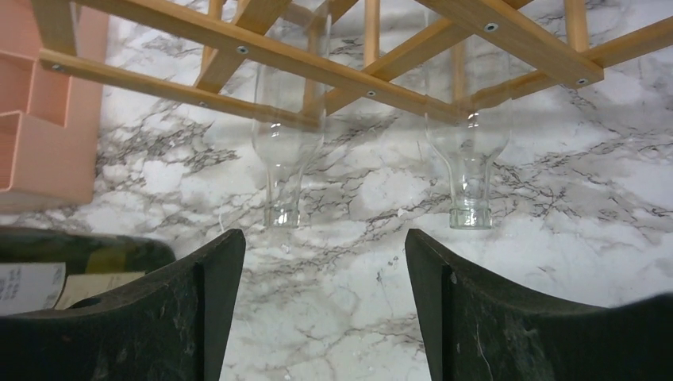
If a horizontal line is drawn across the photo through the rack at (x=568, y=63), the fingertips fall below it.
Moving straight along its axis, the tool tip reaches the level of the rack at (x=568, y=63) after 5.0 inches.
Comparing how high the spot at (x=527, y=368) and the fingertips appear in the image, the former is lower.
